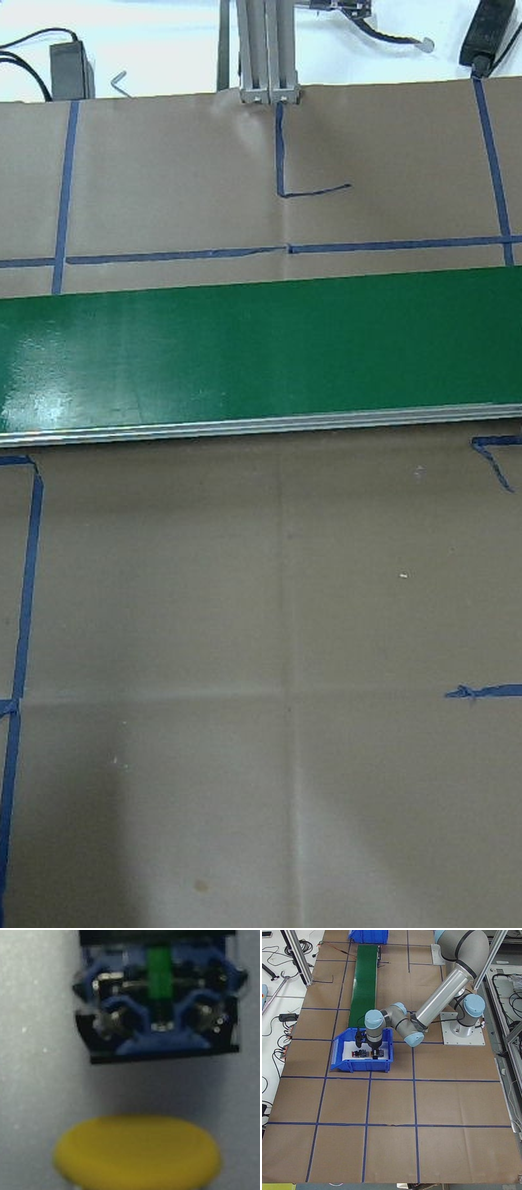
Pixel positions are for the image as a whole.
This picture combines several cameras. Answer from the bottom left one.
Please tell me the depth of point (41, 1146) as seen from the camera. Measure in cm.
15.6 cm, roughly.
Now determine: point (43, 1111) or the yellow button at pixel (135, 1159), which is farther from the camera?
It's point (43, 1111).
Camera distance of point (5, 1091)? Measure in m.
Approximately 0.153 m.
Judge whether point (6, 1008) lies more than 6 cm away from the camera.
Yes
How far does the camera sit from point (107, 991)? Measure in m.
I'd say 0.120 m.
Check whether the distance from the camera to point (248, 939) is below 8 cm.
No
